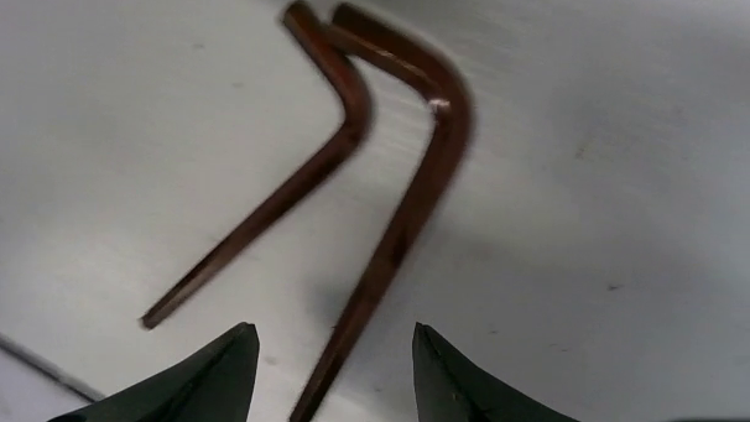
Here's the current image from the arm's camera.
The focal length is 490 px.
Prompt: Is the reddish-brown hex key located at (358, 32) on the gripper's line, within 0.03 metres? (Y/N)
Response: N

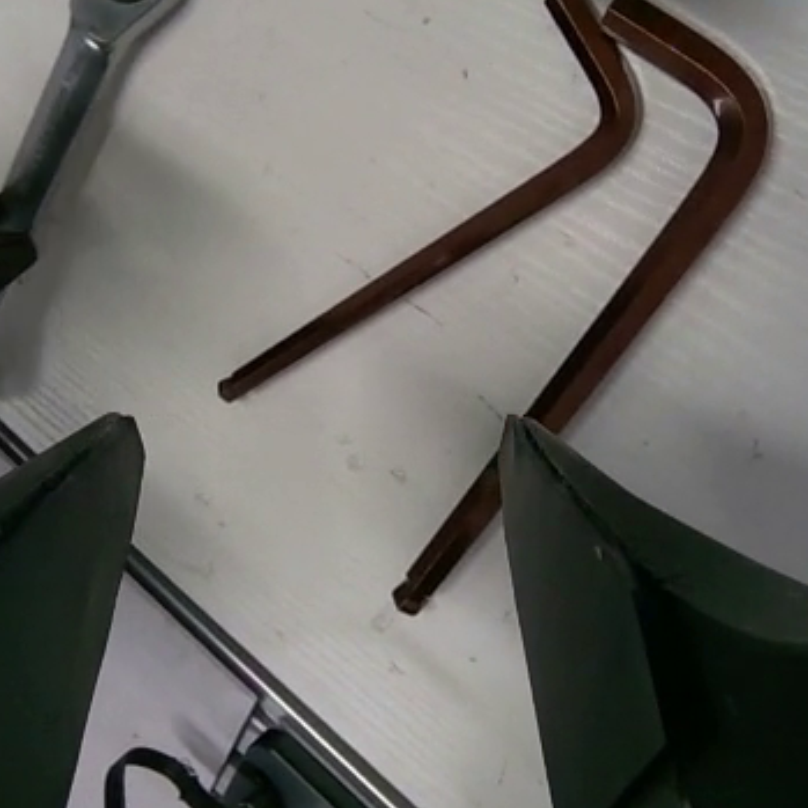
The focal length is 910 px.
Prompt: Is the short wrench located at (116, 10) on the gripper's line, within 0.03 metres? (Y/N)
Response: N

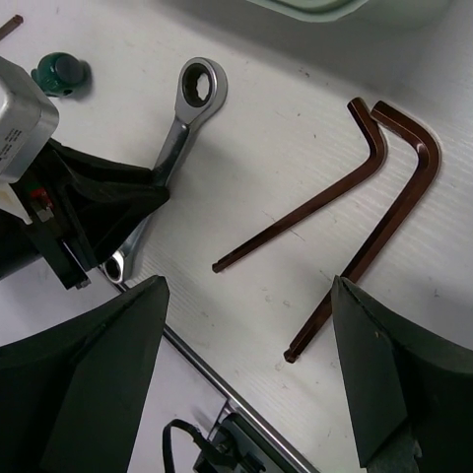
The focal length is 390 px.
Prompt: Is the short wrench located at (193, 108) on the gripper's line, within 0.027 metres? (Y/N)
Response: N

